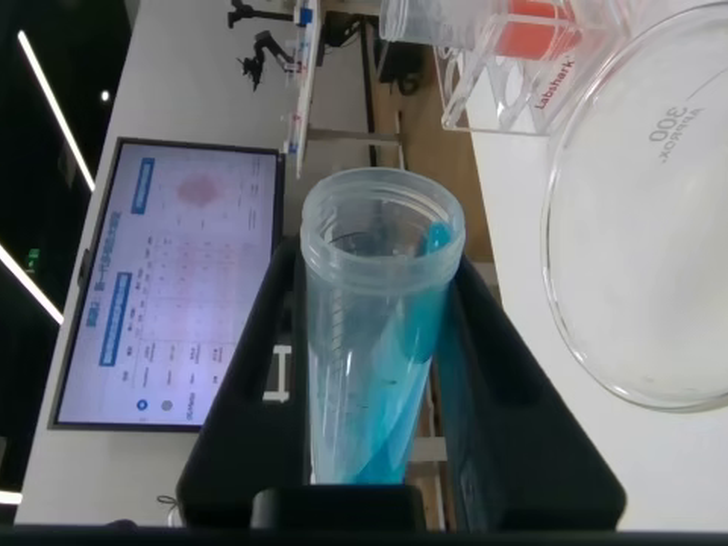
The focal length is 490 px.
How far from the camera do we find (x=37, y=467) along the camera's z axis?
8.773 feet

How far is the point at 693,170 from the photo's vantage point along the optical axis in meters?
0.22

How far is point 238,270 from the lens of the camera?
300.9 centimetres

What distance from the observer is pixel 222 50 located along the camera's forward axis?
156.67 inches

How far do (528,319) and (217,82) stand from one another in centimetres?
405.6

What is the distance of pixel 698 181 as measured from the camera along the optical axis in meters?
0.22

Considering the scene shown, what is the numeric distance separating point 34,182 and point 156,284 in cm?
284.5

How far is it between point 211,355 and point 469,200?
5.448ft

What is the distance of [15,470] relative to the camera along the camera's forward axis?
4.35 metres

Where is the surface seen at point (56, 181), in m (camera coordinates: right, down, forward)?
(-3.232, -0.967, 4.882)

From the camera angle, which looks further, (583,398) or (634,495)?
(583,398)

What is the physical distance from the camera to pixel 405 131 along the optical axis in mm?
3228

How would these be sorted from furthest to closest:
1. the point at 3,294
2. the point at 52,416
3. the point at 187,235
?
the point at 3,294 > the point at 187,235 > the point at 52,416

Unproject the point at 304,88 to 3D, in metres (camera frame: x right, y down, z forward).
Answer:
(-0.313, -0.957, 2.520)

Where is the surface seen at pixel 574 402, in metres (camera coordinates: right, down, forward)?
(0.120, 0.074, 0.291)

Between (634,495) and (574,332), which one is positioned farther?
(574,332)

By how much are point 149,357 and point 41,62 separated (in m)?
3.88

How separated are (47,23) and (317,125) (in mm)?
3193

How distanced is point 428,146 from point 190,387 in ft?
6.27

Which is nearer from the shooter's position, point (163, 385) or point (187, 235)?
point (163, 385)

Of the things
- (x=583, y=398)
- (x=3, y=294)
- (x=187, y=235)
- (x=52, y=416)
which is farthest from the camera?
(x=3, y=294)

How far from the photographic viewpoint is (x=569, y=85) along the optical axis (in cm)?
29.5

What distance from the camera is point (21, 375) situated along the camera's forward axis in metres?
4.44
